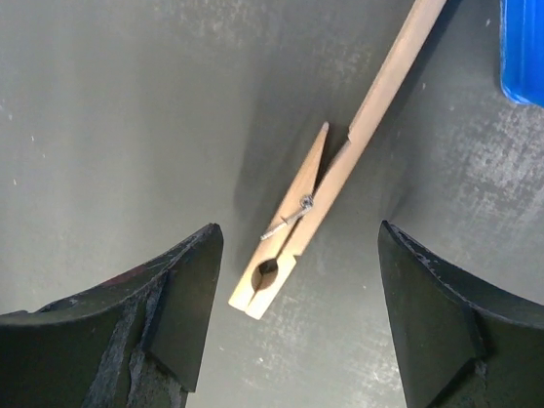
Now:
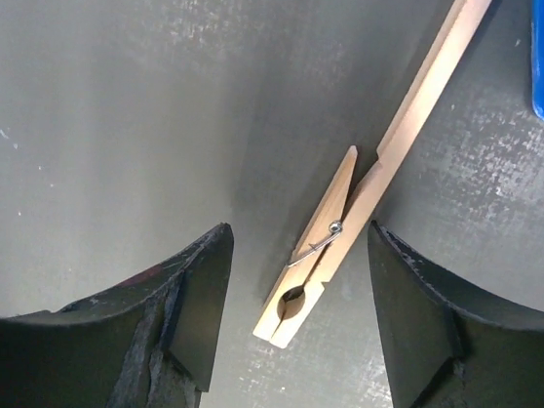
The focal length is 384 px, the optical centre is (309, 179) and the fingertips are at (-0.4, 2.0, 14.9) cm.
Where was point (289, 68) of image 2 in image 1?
[265, 45]
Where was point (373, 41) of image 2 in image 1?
[347, 19]
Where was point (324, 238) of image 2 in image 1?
[295, 211]
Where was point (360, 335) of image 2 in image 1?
[334, 310]
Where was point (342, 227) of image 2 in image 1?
[313, 202]
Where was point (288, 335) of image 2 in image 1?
[262, 306]
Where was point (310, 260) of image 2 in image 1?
[282, 232]
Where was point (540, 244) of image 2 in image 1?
[510, 226]
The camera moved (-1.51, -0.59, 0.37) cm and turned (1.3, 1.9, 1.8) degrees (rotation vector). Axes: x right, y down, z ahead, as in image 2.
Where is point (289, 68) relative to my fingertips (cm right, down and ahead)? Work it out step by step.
In image 1: (265, 45)
Lens distortion: small
Without the rotation = (265, 45) rotated by (-1.3, -1.9, -1.8) degrees = (248, 56)
Parallax in x = 248 − 289 = -41 px
Pixels from centre = 248 − 309 = -61 px
Depth = (focal length × move right − pixels from centre × move ahead) ÷ parallax = (384 × (-1.51) − (-61) × 0.37) ÷ (-41) = (-579.84 − (-22.57)) ÷ (-41) = -557.27 ÷ (-41) = 13.6 cm
Right of the camera = (x − centre x) × depth ÷ focal length = (289 − 309) × 13.6 ÷ 384 = -0.7 cm
Down from the camera = (y − centre y) × depth ÷ focal length = (68 − 179) × 13.6 ÷ 384 = -3.9 cm
Offset = (right, down, depth) − fingertips = (-0.7, -3.9, 13.6) − (-0.4, 2.0, 14.9) = (-0.3, -5.9, -1.3) cm
Between the fingers? no
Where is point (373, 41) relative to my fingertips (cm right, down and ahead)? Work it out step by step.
In image 1: (347, 19)
Lens distortion: small
Without the rotation = (347, 19) rotated by (-1.3, -1.9, -1.8) degrees = (329, 29)
Parallax in x = 329 − 373 = -44 px
Pixels from centre = 329 − 309 = 20 px
Depth = (focal length × move right − pixels from centre × move ahead) ÷ parallax = (384 × (-1.51) − 20 × 0.37) ÷ (-44) = (-579.84 − 7.4) ÷ (-44) = -587.24 ÷ (-44) = 13.3 cm
Right of the camera = (x − centre x) × depth ÷ focal length = (373 − 309) × 13.3 ÷ 384 = 2.2 cm
Down from the camera = (y − centre y) × depth ÷ focal length = (41 − 179) × 13.3 ÷ 384 = -4.8 cm
Offset = (right, down, depth) − fingertips = (2.2, -4.8, 13.3) − (-0.4, 2.0, 14.9) = (2.6, -6.8, -1.6) cm
Between the fingers? no
